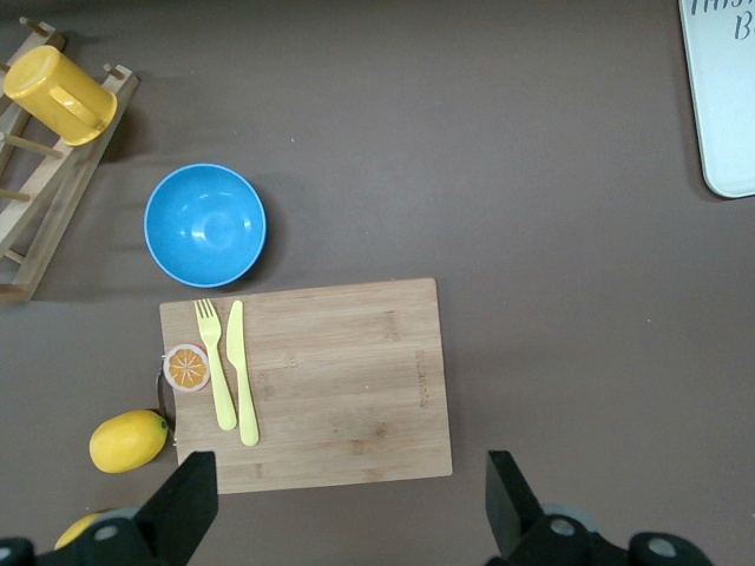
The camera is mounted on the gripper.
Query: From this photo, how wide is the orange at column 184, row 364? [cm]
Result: approx. 5.4 cm
